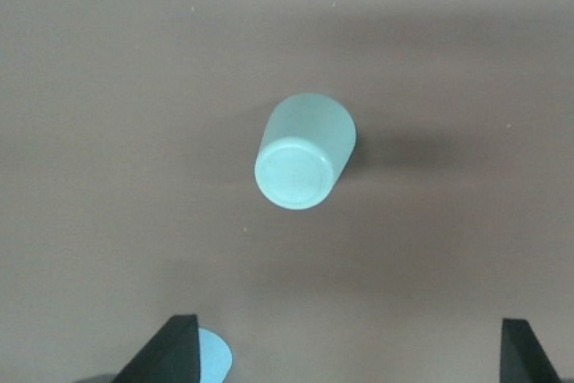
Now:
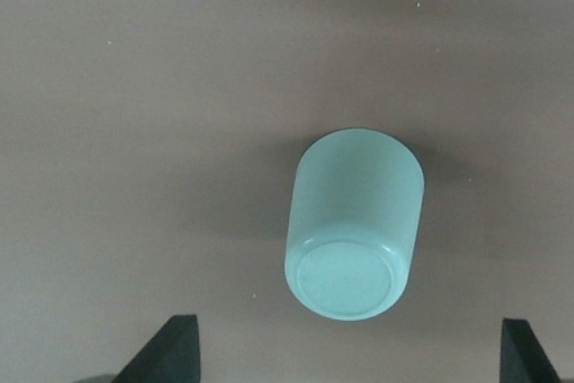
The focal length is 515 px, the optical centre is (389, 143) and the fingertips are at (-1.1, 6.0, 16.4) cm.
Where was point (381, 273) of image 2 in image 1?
[316, 173]
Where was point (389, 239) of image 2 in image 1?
[324, 153]
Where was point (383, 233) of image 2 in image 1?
[316, 145]
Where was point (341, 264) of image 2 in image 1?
[289, 166]
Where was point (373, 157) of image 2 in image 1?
[315, 104]
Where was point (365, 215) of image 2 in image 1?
[305, 135]
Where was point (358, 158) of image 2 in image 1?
[305, 103]
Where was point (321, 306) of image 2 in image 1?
[278, 198]
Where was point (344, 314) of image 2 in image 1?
[294, 204]
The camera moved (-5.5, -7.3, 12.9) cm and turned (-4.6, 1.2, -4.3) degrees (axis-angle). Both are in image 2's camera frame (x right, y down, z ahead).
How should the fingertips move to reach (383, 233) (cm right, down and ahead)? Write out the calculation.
Match in image 1: (316, 145)
Lens distortion: small
Corrected for the turn = (316, 145) rotated by (4.6, -1.2, 4.3) degrees = (306, 98)
Disparity in y = 98 - 233 = -135 px
Pixels from centre = 98 - 143 = -45 px
Depth = (focal length * move down - pixels from centre * move ahead) / disparity = (515 * (-7.3) - (-45) * 12.9) / (-135) = (-3759.5 - (-580.5)) / (-135) = -3179 / (-135) = 23.5 cm
Right of the camera = (x - centre x) * depth / focal length = (383 - 389) * 23.5 / 515 = -0.3 cm
Down from the camera = (y - centre y) * depth / focal length = (233 - 143) * 23.5 / 515 = 4.1 cm
From the fingertips = (right, down, depth) - fingertips = (-0.3, 4.1, 23.5) - (-1.1, 6.0, 16.4) = (0.8, -1.9, 7.1) cm
Between the fingers? no
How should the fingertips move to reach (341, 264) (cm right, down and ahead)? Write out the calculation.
Match in image 1: (289, 166)
Lens distortion: small
Corrected for the turn = (289, 166) rotated by (4.6, -1.2, 4.3) degrees = (278, 117)
Disparity in y = 117 - 264 = -147 px
Pixels from centre = 117 - 143 = -26 px
Depth = (focal length * move down - pixels from centre * move ahead) / disparity = (515 * (-7.3) - (-26) * 12.9) / (-147) = (-3759.5 - (-335.4)) / (-147) = -3424.1 / (-147) = 23.3 cm
Right of the camera = (x - centre x) * depth / focal length = (341 - 389) * 23.3 / 515 = -2.2 cm
Down from the camera = (y - centre y) * depth / focal length = (264 - 143) * 23.3 / 515 = 5.5 cm
From the fingertips = (right, down, depth) - fingertips = (-2.2, 5.5, 23.3) - (-1.1, 6.0, 16.4) = (-1.1, -0.5, 6.9) cm
Between the fingers? no
